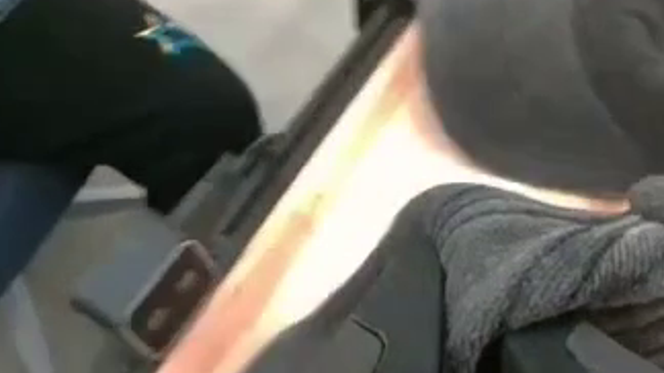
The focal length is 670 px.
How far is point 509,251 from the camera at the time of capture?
85 millimetres

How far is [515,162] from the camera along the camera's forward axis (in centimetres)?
31.2

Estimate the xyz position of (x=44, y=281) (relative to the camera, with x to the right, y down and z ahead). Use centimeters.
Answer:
(-47.0, 15.5, 113.9)

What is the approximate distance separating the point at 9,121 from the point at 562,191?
1.945ft

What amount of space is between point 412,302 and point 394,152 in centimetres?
25.3

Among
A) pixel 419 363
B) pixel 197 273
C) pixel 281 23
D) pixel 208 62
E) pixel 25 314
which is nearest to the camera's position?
pixel 419 363

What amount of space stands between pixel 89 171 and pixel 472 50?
59.6 centimetres

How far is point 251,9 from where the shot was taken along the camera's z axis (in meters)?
1.430

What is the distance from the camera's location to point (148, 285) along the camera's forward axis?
25.3cm

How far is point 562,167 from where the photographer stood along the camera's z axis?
0.306m

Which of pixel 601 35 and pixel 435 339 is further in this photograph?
pixel 601 35

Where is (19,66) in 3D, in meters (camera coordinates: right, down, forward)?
(-0.314, -0.122, 0.686)

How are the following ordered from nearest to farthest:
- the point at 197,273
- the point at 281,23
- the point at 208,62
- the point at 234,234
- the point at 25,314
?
the point at 197,273
the point at 234,234
the point at 208,62
the point at 25,314
the point at 281,23

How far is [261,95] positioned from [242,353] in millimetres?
1066

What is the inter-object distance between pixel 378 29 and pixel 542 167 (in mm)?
123

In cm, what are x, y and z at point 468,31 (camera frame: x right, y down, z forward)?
(6.6, -7.4, 31.2)

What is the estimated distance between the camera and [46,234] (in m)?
0.801

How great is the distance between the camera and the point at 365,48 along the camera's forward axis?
36.3 cm

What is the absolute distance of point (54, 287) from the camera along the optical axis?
3.710 ft

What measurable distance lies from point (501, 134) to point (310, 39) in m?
1.110

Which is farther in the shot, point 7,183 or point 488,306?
point 7,183

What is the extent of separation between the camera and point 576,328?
2.81 inches

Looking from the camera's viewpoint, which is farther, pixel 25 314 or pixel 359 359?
pixel 25 314
